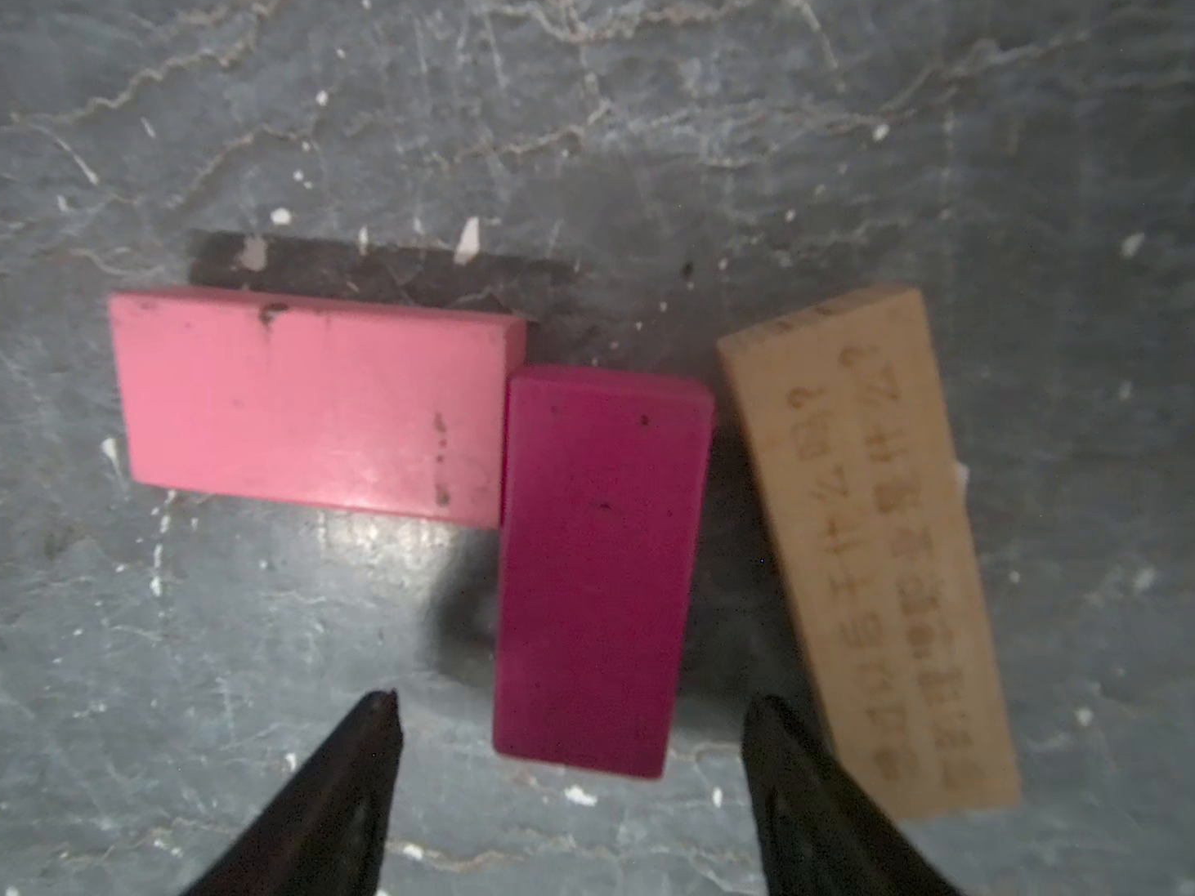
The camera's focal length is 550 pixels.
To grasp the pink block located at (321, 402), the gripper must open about 1.1 in.
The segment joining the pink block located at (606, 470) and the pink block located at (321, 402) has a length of 1.7 in.
